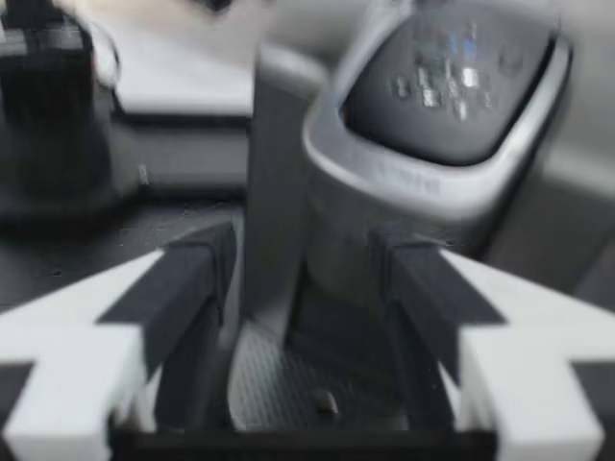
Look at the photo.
### What's the difference between how far the point at (x=172, y=201) is and how far the point at (x=75, y=40) is from the camera?
My estimate is 4.9 in.

### What's the distance from my viewpoint to the perforated cup tray @ (x=280, y=384)?
That's 19.3 in.

### Estimate the camera's range to the coffee machine @ (x=424, y=115).
11.2 in.

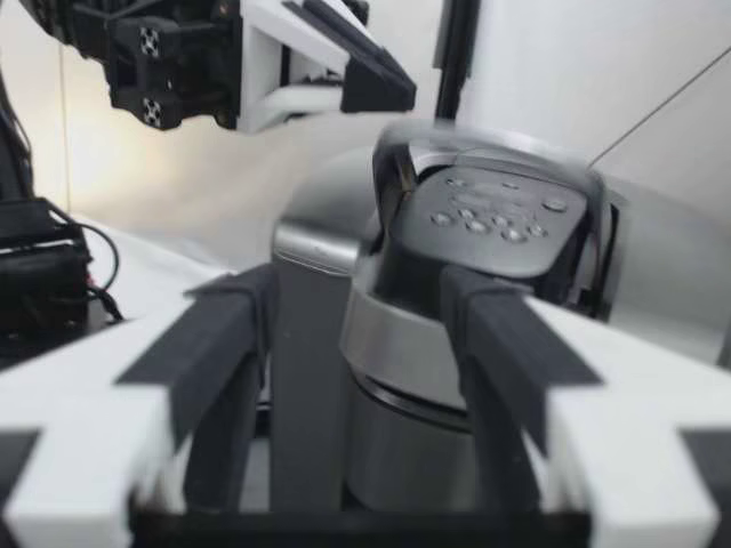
### What's the difference between how far the point at (x=17, y=55) is and how far the point at (x=609, y=93) is from the camera?
My estimate is 14.1 in.

### What's the distance from my viewpoint to the point at (x=495, y=420)?
That's 4.1 in.

### Estimate the camera's range to the point at (x=623, y=349).
3.1 in.

